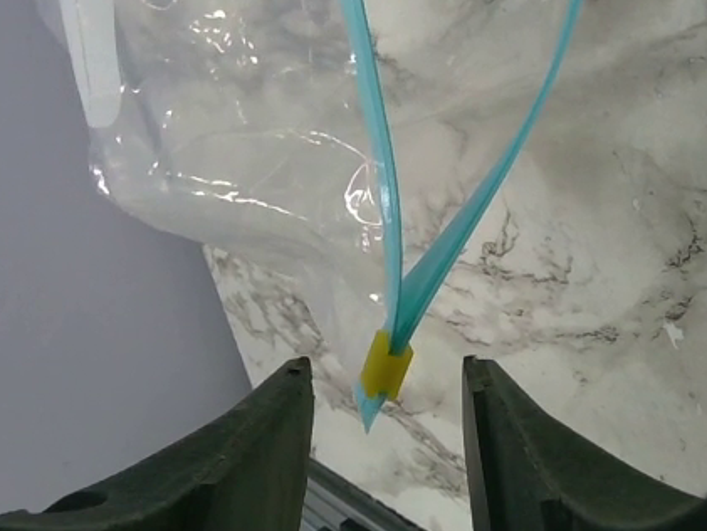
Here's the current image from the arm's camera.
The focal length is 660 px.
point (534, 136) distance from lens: 22.7 centimetres
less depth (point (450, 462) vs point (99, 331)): point (450, 462)
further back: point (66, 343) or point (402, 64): point (66, 343)
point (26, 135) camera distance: 60.3 centimetres
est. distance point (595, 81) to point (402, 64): 9.9 centimetres
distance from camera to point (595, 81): 19.9 centimetres
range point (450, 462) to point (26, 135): 47.1 centimetres
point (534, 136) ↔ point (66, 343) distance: 52.8 centimetres
